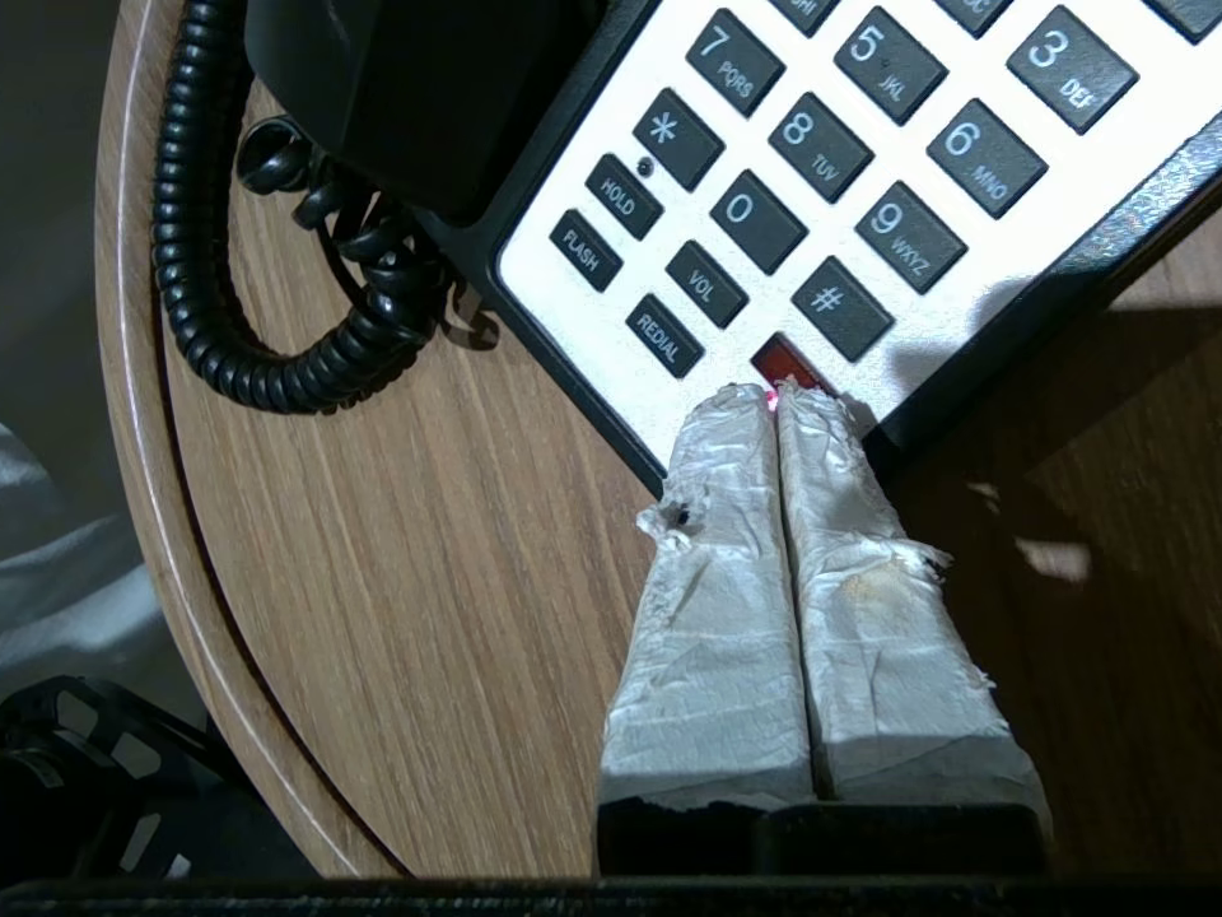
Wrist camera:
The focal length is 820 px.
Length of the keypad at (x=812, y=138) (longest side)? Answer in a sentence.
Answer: In the real world, the longest dimension of the keypad at (x=812, y=138) is about 0.6 in.
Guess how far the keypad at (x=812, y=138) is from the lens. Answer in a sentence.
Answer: The keypad at (x=812, y=138) lies at roughly 5.2 in from the camera.
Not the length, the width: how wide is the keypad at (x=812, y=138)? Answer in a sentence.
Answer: The width across the keypad at (x=812, y=138) works out to 0.4 in.
